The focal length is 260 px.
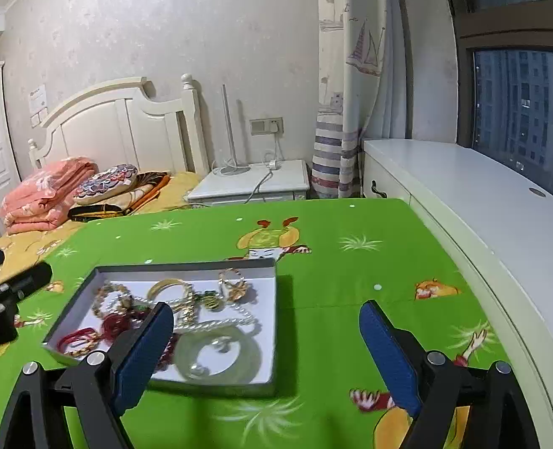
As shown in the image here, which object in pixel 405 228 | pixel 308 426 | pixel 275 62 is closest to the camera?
pixel 308 426

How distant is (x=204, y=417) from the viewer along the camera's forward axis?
17.5 centimetres

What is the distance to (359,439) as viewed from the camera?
146 millimetres

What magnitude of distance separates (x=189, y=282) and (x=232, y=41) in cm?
129.1

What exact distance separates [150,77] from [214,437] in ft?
5.249

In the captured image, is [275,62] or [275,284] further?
[275,62]

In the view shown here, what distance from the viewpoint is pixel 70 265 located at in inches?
15.86

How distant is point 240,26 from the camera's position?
105.4 centimetres

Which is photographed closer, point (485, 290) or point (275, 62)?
point (485, 290)

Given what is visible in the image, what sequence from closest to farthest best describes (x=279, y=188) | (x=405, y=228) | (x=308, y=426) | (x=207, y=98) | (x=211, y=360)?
(x=308, y=426) < (x=211, y=360) < (x=405, y=228) < (x=279, y=188) < (x=207, y=98)

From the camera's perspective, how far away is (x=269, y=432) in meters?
0.162

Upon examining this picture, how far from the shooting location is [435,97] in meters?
0.725

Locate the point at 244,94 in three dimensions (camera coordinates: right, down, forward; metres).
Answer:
(-0.163, -0.687, 1.238)

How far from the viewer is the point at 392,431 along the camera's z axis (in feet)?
0.479

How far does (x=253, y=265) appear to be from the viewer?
1.075 ft

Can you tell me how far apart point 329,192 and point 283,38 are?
840 mm

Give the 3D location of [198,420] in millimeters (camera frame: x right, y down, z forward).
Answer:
(-67, 171, 172)

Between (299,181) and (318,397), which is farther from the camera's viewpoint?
(299,181)

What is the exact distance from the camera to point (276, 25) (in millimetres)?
1050

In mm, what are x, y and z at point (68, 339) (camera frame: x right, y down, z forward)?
(-275, 149, 236)

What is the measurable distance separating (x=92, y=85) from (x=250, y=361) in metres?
1.837

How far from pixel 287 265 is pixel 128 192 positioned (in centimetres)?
105.8

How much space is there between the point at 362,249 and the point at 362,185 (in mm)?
582
